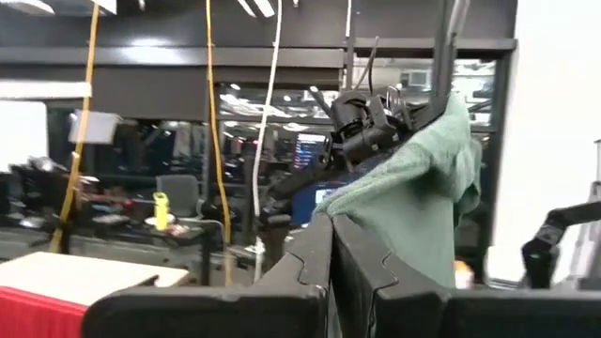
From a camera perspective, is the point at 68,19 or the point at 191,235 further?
the point at 68,19

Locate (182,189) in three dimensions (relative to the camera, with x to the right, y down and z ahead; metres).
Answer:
(-1.185, 0.173, 2.981)

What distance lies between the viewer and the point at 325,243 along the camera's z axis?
0.078 meters

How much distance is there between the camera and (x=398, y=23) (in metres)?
3.014

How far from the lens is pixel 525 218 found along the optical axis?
9.337 ft

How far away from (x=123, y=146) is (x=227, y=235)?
81.04 inches

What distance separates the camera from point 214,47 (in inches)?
132.05

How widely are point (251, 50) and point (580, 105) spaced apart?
3.142m

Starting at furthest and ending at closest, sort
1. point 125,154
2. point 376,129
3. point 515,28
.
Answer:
point 125,154, point 515,28, point 376,129

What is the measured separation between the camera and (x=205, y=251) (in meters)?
2.433

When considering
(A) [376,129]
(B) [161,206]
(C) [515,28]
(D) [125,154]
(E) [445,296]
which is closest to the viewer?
(E) [445,296]

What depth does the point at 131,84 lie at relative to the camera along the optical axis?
3.519m

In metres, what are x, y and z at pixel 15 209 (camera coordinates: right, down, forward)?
(-2.192, 0.292, 2.293)

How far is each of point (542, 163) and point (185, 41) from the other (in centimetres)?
381.3

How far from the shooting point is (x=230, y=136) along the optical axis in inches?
140.84

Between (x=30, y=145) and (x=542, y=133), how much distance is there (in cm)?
544.9

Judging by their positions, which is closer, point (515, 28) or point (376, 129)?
point (376, 129)

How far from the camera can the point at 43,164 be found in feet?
7.189

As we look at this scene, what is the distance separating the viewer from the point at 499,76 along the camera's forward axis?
3.077 meters

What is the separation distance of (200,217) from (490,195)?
2.783 m

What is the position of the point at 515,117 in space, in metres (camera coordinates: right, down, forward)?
(2.050, -0.520, 2.915)

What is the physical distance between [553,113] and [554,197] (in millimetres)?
762

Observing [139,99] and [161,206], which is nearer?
[161,206]
